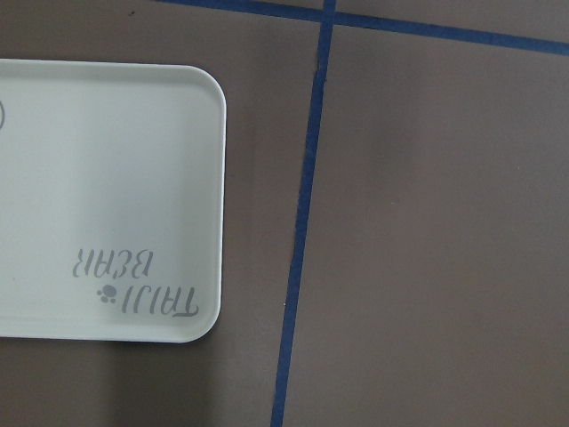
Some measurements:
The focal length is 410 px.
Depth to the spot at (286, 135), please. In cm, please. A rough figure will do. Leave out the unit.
34

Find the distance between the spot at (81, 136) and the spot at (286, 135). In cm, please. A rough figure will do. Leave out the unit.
17

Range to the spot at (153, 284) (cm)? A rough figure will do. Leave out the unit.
35

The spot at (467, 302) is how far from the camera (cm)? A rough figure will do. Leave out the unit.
35

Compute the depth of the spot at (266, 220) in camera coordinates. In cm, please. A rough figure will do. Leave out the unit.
35

